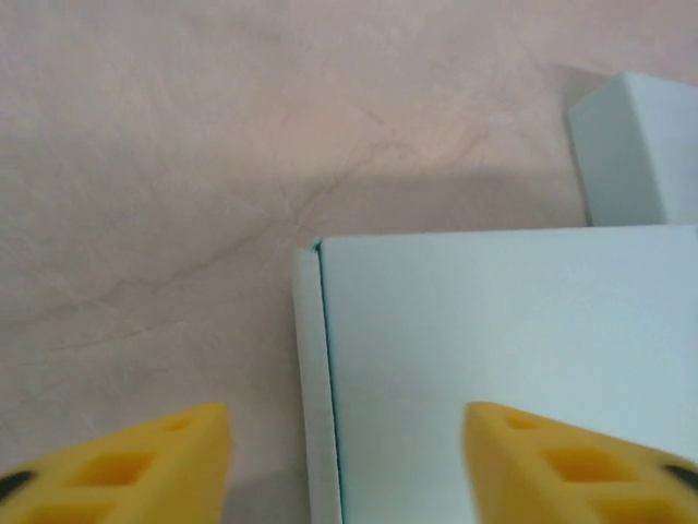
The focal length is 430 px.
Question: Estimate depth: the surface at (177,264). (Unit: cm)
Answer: About 15.5cm

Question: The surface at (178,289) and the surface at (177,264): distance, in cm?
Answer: About 0.9cm

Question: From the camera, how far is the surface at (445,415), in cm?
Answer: About 14.7cm

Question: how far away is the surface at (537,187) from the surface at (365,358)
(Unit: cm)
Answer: About 15.3cm

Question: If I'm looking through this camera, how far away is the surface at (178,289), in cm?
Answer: About 15.4cm

